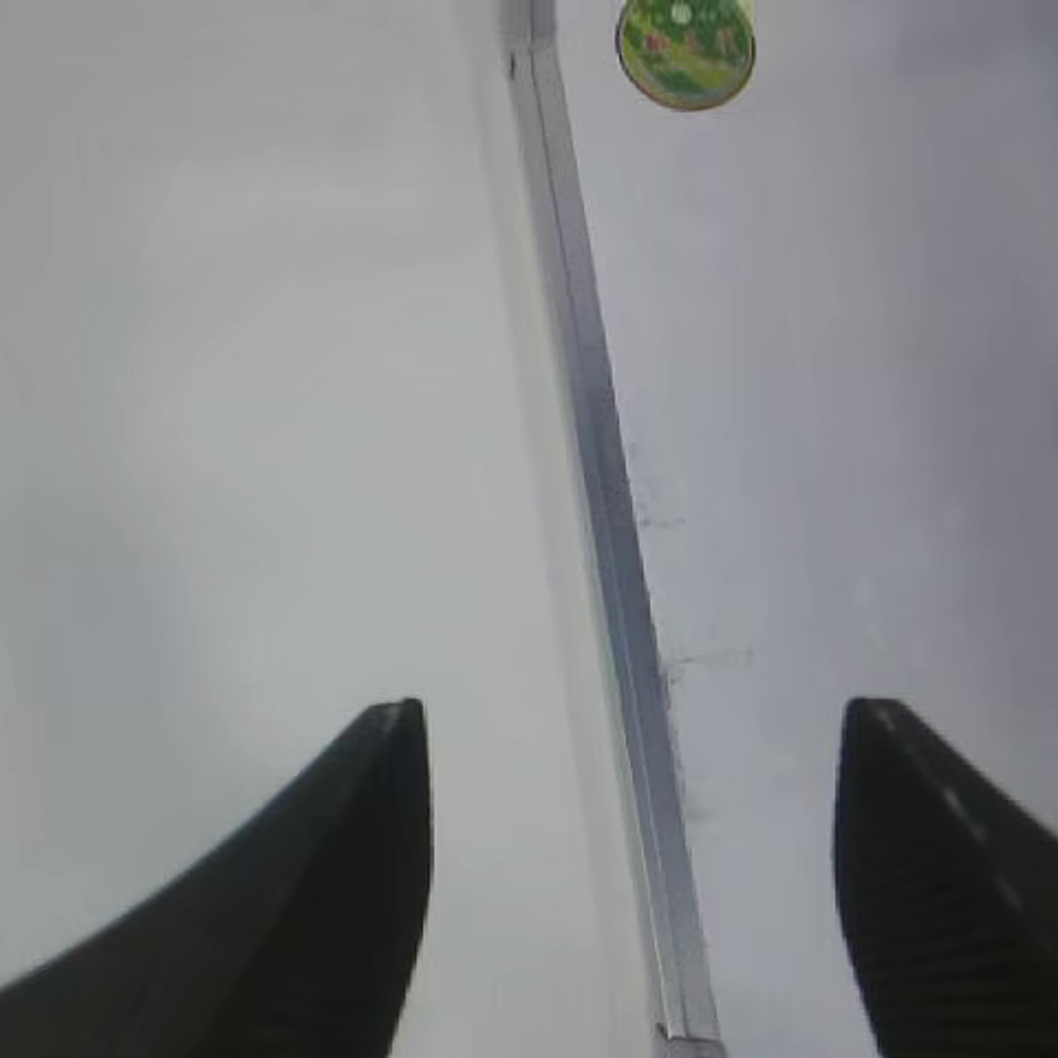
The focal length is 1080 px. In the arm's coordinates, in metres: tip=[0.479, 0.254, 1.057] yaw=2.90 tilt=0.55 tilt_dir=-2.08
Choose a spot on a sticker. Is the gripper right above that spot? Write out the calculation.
Sticker: pixel (686, 49)
Where the gripper would land: (501, 711)
Offset right in the picture ≈ 0.070 m
Offset up in the picture ≈ 0.265 m
Picture right, in the arm's axes = (cos(yaw), sin(yaw)) = (cos(2.90), sin(2.90)) = (-0.971, 0.239)
Picture up, in the arm's axes = (-sin(yaw), cos(yaw)) = (-0.239, -0.971)
Move = offset right × picture right + offset up × picture up = 0.070 × (-0.971, 0.239) + 0.265 × (-0.239, -0.971) = (-0.131, -0.241) m
Goal = tip + move = (0.479, 0.254) + (-0.131, -0.241) = (0.348, 0.013) m
Length of the move = √((-0.131)² + (-0.241)²) = 0.274 m
Lined up (within 0.02 m)? 0.274 ≥ 0.02, so no
